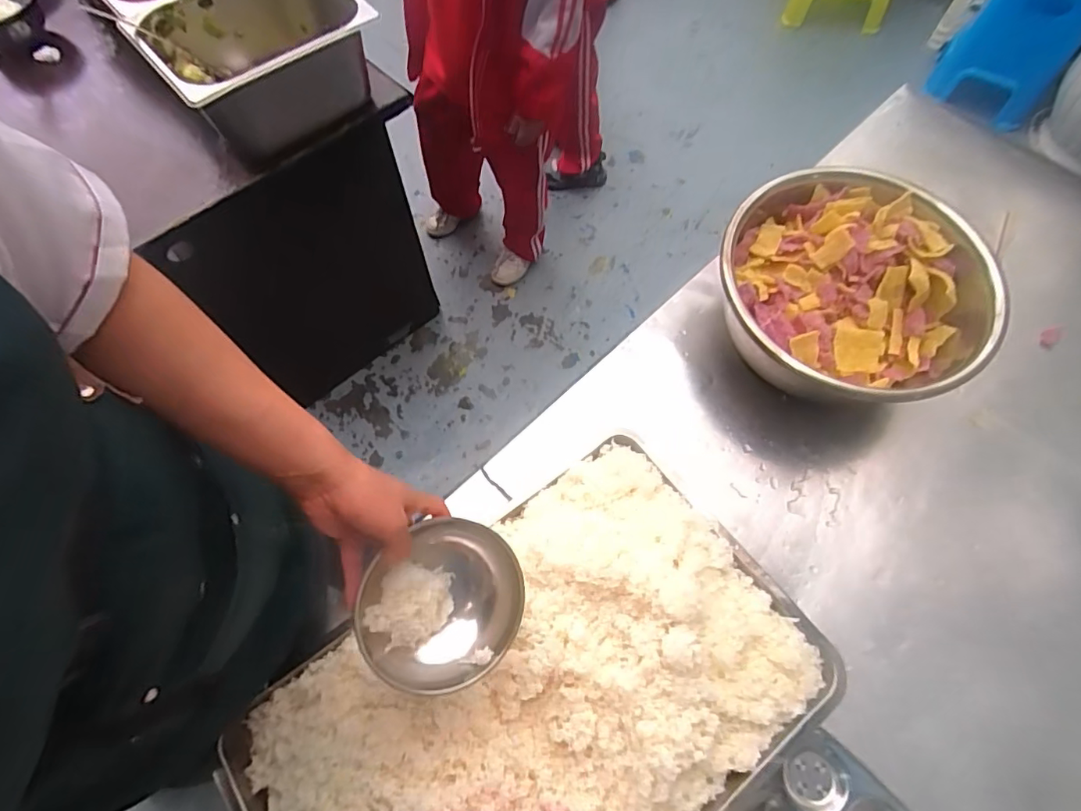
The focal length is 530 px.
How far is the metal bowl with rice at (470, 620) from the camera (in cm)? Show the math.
Edge pixels: (438, 517), (438, 695)
Physical span: about 16.7 cm
Span in pixels = 695 - 517 = 178 px
Depth = focal length * physical span / span in pixels = 530 * 16.7 / 178 = 49.7 cm
